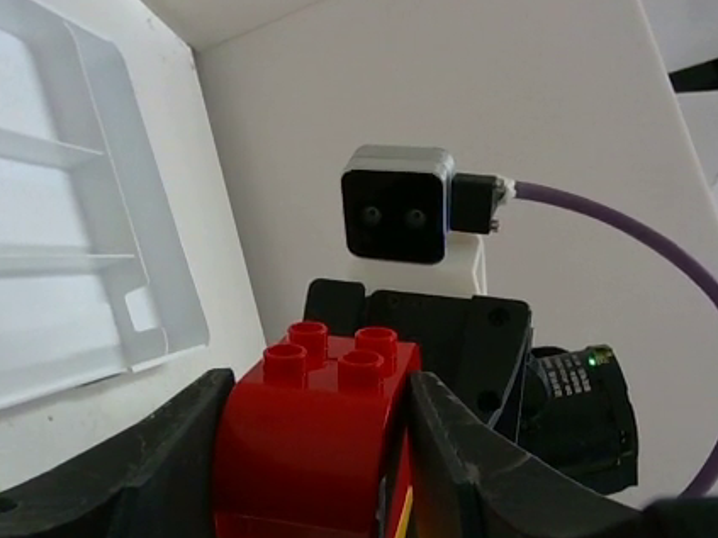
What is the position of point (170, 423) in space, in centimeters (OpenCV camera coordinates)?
(-3.1, 2.5, 10.7)

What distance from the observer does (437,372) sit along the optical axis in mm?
237

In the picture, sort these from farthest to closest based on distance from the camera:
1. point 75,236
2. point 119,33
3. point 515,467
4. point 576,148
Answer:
point 576,148
point 119,33
point 75,236
point 515,467

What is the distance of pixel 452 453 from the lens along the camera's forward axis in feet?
0.311

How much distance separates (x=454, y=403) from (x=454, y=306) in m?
0.137

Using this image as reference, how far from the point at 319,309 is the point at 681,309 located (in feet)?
2.017

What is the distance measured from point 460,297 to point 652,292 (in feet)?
1.885

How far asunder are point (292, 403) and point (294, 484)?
16mm

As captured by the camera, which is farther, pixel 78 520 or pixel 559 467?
pixel 559 467

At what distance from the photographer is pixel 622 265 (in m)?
0.759

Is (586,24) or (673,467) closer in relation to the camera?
(673,467)

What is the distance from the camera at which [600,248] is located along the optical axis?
767 mm

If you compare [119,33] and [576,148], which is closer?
[119,33]

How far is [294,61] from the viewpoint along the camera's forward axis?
89.0cm

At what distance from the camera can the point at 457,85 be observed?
2.726ft

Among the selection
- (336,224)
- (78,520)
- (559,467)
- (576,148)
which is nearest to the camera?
(78,520)

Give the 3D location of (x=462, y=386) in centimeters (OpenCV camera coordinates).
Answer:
(3.6, 4.1, 22.8)

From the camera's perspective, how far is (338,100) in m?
0.868

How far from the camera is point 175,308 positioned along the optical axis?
1.837 ft

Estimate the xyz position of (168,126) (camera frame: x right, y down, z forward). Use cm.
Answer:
(-20.4, -15.3, 72.2)

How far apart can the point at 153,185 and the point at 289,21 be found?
43.6 cm

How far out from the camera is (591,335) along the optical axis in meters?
0.756

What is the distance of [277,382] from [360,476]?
0.087ft
